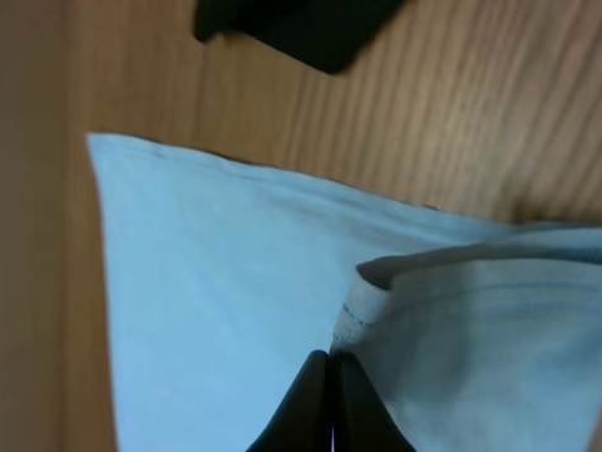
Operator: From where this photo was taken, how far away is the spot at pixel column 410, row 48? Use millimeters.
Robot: 202 mm.
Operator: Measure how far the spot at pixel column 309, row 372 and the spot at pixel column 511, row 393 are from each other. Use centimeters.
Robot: 14.8 cm.
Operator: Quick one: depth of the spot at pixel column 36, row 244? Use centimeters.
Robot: 41.4 cm.
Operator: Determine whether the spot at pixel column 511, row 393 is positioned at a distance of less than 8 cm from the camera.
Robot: Nope.
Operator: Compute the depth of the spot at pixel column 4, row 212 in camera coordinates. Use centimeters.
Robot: 38.1 cm.
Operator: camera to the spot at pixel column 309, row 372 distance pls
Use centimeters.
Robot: 8.0 cm.
